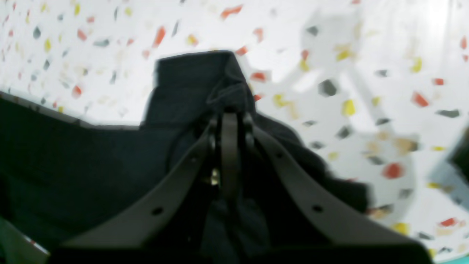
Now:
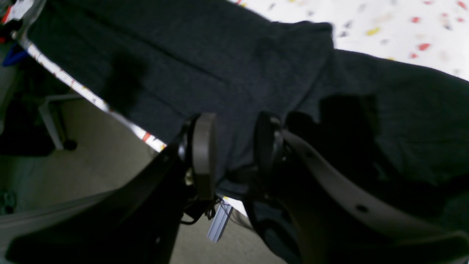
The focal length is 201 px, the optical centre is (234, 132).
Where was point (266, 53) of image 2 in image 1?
[90, 156]
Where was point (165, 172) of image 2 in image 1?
on the gripper
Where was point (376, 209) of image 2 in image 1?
on the gripper
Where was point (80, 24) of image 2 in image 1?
out of view
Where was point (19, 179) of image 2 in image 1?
out of view
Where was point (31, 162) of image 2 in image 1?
out of view
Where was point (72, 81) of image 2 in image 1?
out of view
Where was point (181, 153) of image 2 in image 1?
on the gripper
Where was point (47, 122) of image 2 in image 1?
out of view
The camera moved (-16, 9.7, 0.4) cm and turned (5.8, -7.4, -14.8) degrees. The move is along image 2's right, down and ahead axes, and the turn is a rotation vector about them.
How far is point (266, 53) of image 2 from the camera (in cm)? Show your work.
Same point in image 1: (90, 156)
Lens distortion: small
With the camera's turn undone = (90, 156) rotated by (-5.8, 7.4, 14.8) degrees = (121, 142)
Shift in x = 121 - 266 = -145 px
Pixels from centre = 121 - 234 = -113 px
Depth = (focal length · move right - pixels from centre · move ahead) / shift = (201 · (-16) - (-113) · 0.4) / (-145) = (-3216 - (-45.2)) / (-145) = -3170.8 / (-145) = 21.9 cm
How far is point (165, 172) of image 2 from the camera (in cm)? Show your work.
Same point in image 1: it moves with the camera, so can't triangulate
Estimated depth ≈ 7.3 cm
